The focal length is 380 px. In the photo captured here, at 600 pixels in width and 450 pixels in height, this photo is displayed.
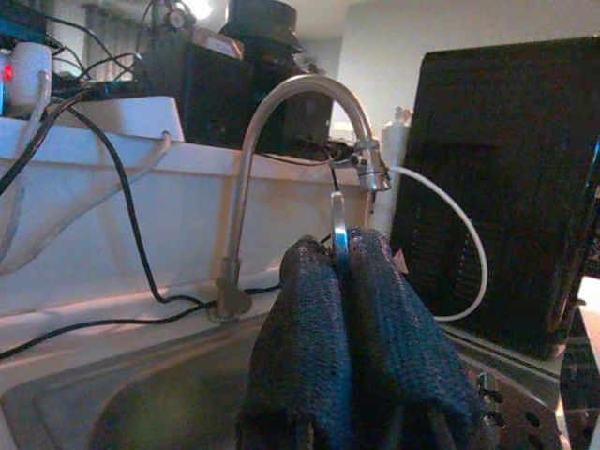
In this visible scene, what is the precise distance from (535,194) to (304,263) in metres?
0.57

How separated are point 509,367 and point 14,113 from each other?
69.4cm

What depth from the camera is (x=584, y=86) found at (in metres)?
0.49

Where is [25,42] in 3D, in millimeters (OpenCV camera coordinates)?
(-261, -176, 356)

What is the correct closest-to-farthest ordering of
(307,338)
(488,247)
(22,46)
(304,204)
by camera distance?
(307,338) < (22,46) < (488,247) < (304,204)

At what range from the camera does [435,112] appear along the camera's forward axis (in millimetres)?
623

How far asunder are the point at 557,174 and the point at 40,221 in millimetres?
635

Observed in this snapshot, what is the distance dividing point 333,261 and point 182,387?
15.61 inches

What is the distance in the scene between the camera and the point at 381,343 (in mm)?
61

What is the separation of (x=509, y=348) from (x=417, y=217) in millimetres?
254

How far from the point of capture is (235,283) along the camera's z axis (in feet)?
1.76

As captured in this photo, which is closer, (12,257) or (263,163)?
(12,257)

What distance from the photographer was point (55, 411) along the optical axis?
33.9cm

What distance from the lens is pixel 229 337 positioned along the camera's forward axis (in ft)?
1.68

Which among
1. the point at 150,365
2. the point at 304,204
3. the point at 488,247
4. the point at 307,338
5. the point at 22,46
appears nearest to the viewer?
the point at 307,338

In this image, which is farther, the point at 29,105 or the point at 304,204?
the point at 304,204

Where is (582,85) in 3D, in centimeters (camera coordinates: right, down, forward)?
(36.7, -18.8, 49.5)

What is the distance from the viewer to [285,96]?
46.2 cm

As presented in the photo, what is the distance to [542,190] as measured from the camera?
538 millimetres

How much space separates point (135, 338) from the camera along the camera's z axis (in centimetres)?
46.4

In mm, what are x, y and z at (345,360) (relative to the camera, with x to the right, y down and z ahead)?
(7, 21, 60)

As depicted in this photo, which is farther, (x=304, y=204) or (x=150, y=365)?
(x=304, y=204)

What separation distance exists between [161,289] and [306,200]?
0.31 m
